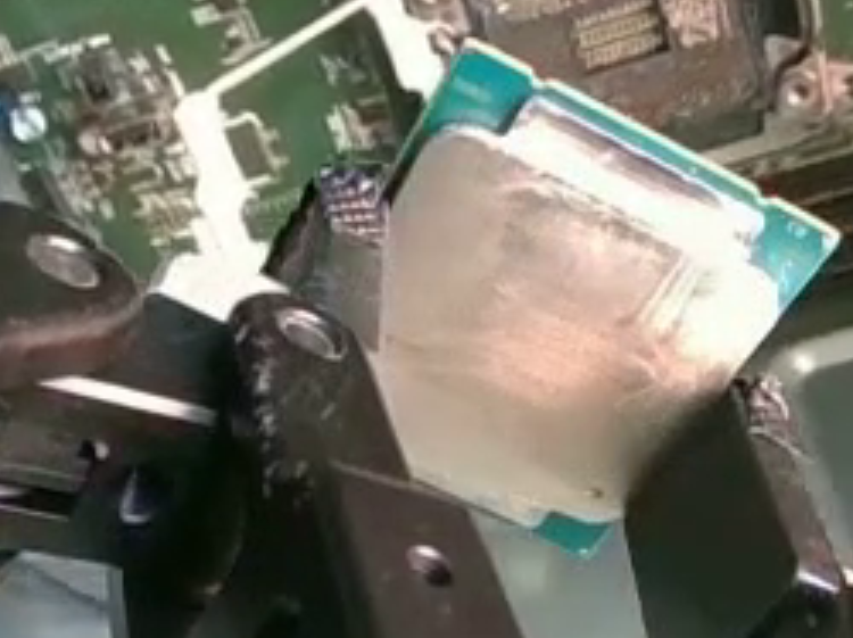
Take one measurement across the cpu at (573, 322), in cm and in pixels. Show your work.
True size ≈ 4.0 cm
Edges: (387, 225), (707, 393)
Size in the image = √((707 − 387)² + (393 − 225)²) = 361 px
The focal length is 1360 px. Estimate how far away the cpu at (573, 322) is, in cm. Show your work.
Distance = focal length × true size / size in the image = 1360 × 4.0 / 361 = 15.1 cm
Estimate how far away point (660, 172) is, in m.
0.139
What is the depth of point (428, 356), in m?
0.148
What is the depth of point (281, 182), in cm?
32.0
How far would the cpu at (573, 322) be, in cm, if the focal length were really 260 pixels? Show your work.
Distance = focal length × true size / size in the image = 260 × 4.0 / 361 = 2.9 cm
